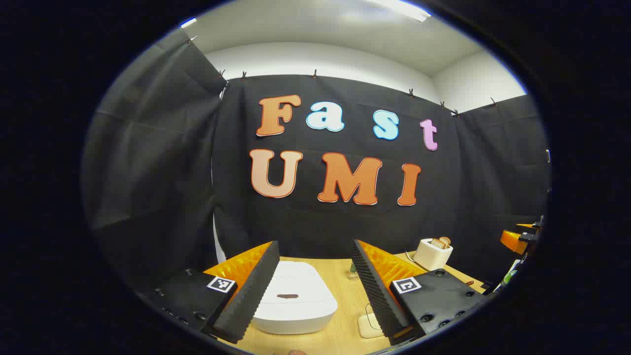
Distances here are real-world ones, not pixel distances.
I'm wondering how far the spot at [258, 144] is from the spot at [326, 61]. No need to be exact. 98 cm
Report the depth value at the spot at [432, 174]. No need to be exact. 91 cm
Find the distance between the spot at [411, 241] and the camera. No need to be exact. 88 cm
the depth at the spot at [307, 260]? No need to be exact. 75 cm
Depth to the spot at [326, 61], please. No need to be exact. 96 cm
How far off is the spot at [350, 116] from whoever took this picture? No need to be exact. 93 cm
